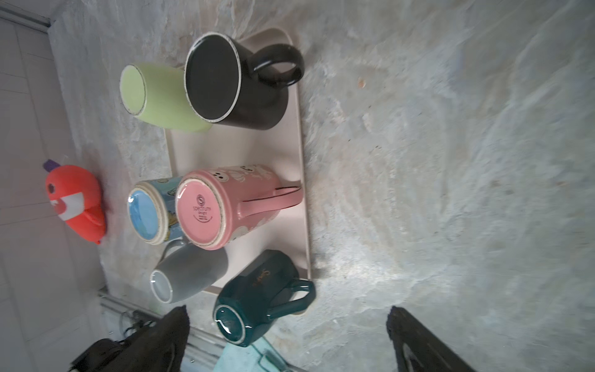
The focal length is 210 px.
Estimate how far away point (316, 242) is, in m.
0.31
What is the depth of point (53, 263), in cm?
60.5
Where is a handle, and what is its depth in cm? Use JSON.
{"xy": [277, 53], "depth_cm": 20.1}
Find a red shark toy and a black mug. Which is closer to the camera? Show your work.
Red shark toy: pixel (73, 189), depth ≈ 49.1 cm
Black mug: pixel (236, 88), depth ≈ 21.3 cm
Compare the depths: 21.3 < 49.1
Answer: black mug
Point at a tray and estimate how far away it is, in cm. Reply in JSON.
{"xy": [226, 146], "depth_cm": 35.2}
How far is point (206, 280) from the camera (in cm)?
35.4
